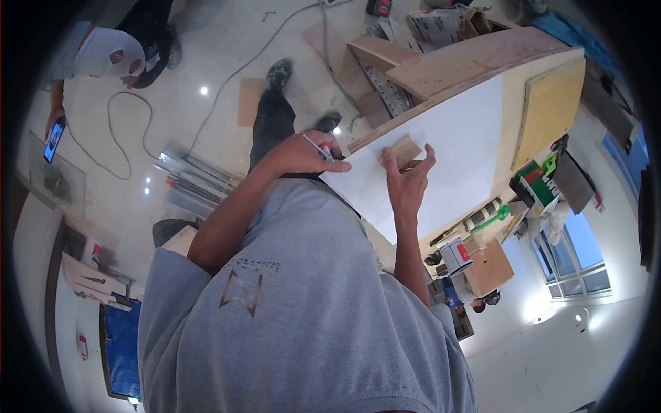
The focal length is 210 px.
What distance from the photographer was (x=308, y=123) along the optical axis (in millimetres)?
1187

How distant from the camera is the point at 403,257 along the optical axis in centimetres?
41.2

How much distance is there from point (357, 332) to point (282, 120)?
613 mm

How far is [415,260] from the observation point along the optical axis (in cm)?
40.3

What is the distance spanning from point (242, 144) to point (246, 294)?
1.168m

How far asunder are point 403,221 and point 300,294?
0.270m

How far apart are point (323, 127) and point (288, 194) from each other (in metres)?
0.838

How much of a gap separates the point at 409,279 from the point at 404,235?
0.315 ft

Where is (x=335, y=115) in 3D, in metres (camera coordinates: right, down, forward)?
(0.008, -0.616, 1.173)

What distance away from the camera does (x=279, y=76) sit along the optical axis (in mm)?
837

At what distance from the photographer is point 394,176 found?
39.6 centimetres

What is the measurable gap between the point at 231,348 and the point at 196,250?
0.204 m

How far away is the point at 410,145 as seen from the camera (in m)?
0.390

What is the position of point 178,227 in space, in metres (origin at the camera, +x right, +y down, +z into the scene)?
(-0.955, 0.062, 1.034)

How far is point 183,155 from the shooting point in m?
0.980

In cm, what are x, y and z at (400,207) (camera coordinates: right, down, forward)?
(12.8, -1.8, 39.6)

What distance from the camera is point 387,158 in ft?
1.335

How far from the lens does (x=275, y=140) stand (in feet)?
1.783
